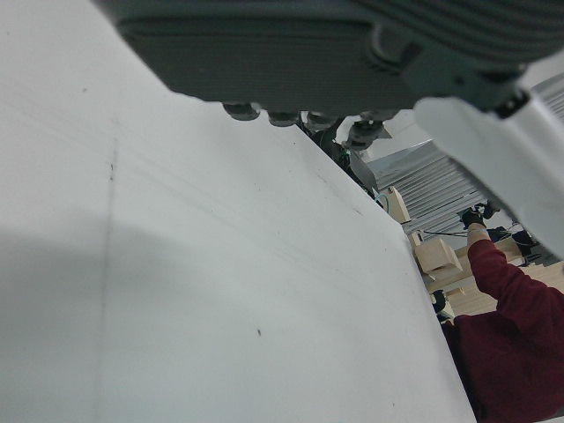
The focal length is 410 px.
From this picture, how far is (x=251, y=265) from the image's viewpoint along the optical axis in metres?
0.531

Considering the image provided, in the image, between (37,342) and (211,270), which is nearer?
(37,342)

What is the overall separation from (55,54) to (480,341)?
4.861 ft

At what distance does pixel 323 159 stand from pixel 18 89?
745 millimetres

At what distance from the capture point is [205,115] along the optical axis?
0.608 meters

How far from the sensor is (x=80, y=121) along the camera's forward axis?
0.393m

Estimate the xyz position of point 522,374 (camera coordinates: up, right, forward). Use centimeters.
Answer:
(-52.2, 75.7, 128.7)

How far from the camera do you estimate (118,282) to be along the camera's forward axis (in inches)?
13.62

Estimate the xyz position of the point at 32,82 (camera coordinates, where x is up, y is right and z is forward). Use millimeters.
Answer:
(114, -225, 364)

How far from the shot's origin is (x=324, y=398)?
535 mm

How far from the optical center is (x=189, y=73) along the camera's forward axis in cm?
9.4

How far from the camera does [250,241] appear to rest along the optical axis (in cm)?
55.5

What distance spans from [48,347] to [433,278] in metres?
1.419

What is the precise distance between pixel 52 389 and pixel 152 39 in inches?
10.52

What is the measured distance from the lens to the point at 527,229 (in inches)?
4.24

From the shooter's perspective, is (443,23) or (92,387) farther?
(92,387)

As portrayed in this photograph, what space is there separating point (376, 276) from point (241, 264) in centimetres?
52.7

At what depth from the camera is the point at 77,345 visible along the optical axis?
0.292 m

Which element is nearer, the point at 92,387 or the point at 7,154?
the point at 92,387

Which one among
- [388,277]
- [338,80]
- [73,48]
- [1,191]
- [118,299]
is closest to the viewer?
[338,80]

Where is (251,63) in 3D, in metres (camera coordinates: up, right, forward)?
(0.032, -0.007, 0.089)

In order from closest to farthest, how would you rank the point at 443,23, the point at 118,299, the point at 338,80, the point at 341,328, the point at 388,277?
the point at 443,23 → the point at 338,80 → the point at 118,299 → the point at 341,328 → the point at 388,277

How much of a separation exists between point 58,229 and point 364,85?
1.000 ft
